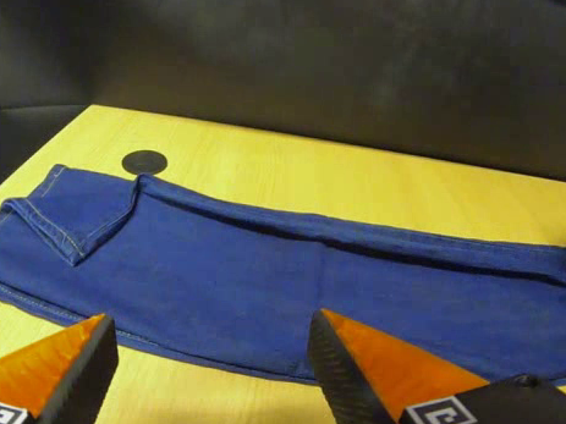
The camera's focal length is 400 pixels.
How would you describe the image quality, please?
Slightly soft and grainy.
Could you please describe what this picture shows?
A piece of blue denim clothing lies on a light wooden table in front of a dark backdrop, with orange and black gripper fingers at the bottom of the view.
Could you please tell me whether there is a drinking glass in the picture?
No, there is no drinking glass in view.
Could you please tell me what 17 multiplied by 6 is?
17 multiplied by 6 is 102.
how far between the blue jeans at 290,276 and the point at 60,232
Give it in metres. No need to be exact. Return JSON.
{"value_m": 0.21}
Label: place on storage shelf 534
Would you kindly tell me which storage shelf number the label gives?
The label gives storage shelf 534.
